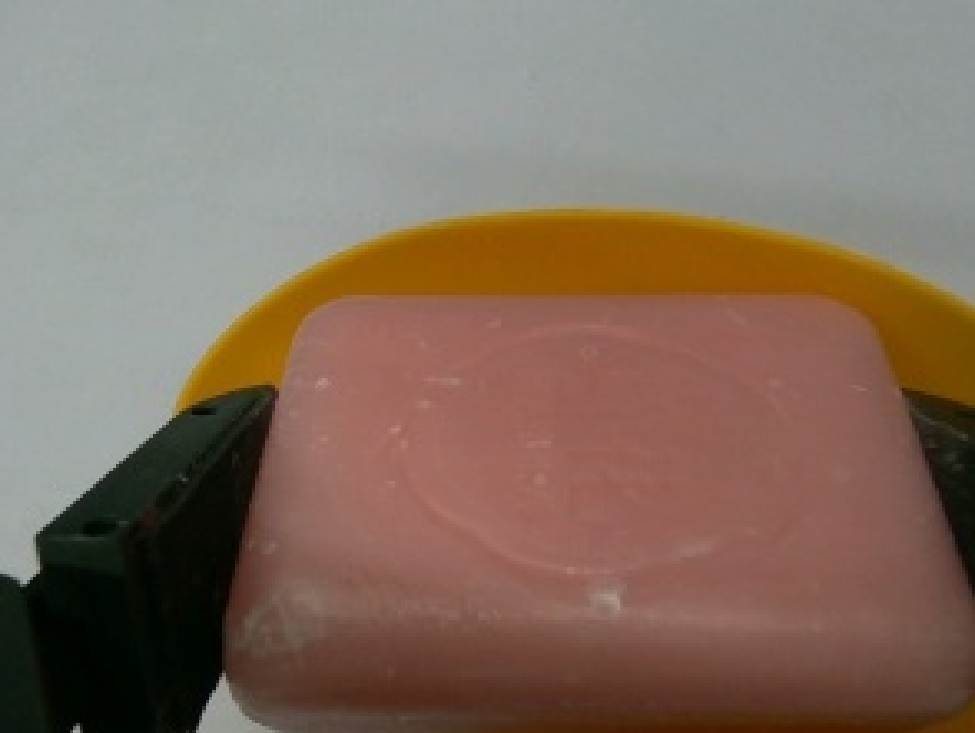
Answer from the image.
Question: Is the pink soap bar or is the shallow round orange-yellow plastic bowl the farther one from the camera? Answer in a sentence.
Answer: It would be the shallow round orange-yellow plastic bowl.

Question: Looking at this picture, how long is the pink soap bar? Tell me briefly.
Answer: Maybe 2.8 in.

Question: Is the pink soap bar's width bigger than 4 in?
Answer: No

